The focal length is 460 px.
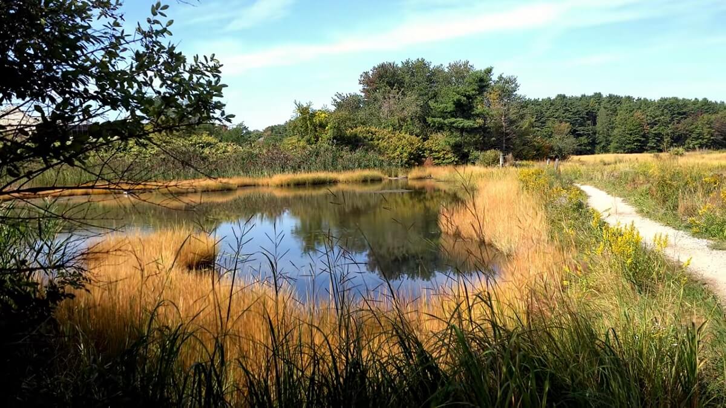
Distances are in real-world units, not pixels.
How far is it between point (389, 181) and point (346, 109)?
63.6 feet

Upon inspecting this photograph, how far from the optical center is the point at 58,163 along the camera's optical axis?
1.69 m

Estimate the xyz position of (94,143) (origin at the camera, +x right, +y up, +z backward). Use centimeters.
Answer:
(-103, 23, -175)

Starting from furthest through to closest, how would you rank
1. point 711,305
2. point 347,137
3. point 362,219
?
point 347,137, point 362,219, point 711,305

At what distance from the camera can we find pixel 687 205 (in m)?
7.38

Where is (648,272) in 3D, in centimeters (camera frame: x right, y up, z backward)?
(245, -59, -391)

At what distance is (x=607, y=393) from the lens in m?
1.79

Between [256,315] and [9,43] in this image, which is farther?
[256,315]

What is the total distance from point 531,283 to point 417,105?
1402 inches

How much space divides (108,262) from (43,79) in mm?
4296

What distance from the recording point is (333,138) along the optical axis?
28625 millimetres

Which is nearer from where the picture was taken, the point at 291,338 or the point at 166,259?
the point at 291,338

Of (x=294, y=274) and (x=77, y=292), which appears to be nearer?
(x=77, y=292)

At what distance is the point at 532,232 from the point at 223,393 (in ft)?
19.2

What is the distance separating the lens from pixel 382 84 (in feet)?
140

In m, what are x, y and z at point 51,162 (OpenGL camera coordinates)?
(-1.23, 0.16, -1.79)

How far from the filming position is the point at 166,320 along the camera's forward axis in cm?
333

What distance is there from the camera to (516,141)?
119ft

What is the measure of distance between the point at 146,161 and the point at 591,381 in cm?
271

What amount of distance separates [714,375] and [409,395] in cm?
148

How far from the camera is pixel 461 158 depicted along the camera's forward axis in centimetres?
3206

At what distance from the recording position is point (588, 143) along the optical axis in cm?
5872

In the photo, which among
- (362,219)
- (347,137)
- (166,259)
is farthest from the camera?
(347,137)
